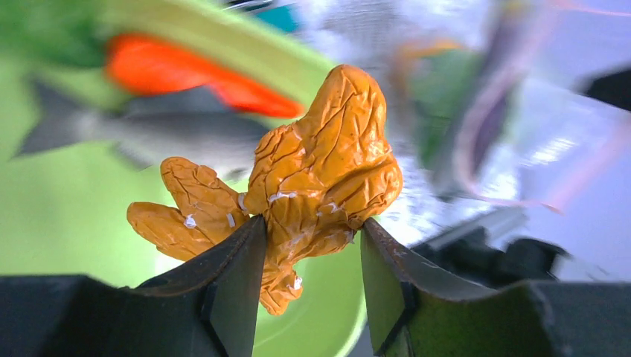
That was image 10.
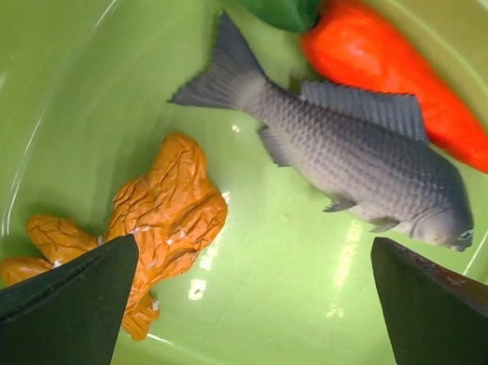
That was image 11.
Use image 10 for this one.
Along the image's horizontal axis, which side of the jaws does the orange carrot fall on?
Left
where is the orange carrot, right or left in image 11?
Right
